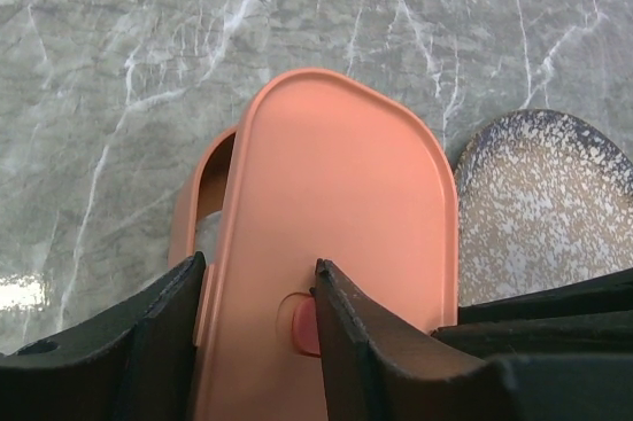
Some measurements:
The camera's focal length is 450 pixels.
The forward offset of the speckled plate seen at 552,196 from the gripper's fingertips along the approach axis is 0.128 m.
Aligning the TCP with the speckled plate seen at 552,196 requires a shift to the right.
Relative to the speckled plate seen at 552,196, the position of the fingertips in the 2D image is lower.
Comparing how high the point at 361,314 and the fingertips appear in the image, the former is lower.
